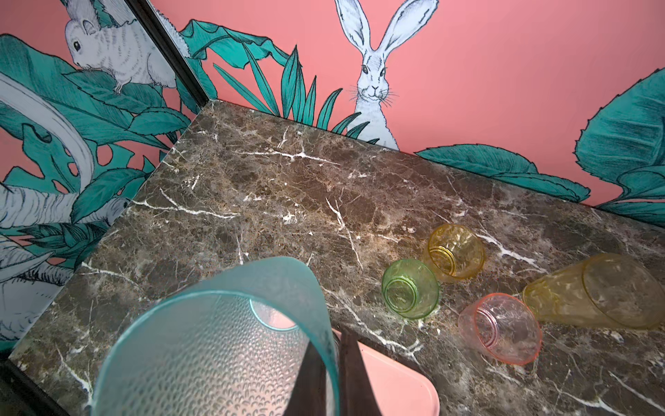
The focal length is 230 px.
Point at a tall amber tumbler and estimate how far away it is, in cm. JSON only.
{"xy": [603, 292], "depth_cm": 32.4}
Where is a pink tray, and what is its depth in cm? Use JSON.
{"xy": [405, 393], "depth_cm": 37.2}
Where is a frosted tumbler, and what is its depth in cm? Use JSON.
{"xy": [497, 324], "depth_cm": 39.5}
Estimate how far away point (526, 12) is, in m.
0.296
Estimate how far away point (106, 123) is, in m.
0.540
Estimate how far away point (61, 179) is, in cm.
49.8
